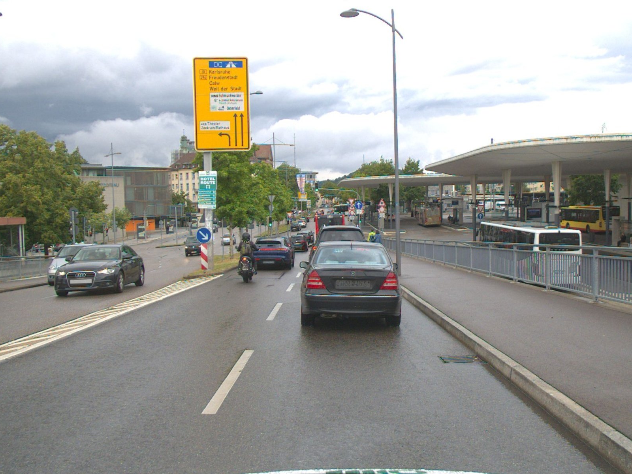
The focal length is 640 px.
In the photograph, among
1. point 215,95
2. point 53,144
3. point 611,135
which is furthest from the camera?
point 53,144

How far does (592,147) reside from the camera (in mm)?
34551

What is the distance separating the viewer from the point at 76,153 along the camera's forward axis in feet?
210

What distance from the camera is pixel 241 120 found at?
26.8m

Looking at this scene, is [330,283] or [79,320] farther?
[79,320]

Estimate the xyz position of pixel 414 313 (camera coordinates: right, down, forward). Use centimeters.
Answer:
(191, 142, 1233)

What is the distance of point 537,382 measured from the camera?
6.09 m

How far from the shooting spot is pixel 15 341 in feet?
32.4

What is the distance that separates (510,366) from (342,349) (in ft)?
8.01

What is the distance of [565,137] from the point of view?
1348 inches

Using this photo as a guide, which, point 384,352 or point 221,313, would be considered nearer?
point 384,352

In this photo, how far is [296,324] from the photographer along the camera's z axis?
10886 mm

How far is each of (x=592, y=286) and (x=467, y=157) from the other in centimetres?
3415

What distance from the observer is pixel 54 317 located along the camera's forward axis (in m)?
13.1

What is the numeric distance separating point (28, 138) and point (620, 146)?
46316 mm

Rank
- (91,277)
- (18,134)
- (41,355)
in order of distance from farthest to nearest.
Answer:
1. (18,134)
2. (91,277)
3. (41,355)

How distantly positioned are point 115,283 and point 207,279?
3.74m

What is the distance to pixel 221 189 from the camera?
36.6 metres

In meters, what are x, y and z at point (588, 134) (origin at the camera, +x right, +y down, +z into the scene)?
(14.71, -5.28, 33.85)

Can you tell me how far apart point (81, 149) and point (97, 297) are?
167 ft

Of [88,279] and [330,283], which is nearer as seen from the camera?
[330,283]

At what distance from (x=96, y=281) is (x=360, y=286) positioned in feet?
38.8

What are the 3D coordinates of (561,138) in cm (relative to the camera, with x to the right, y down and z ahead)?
(1343, -517, 3438)
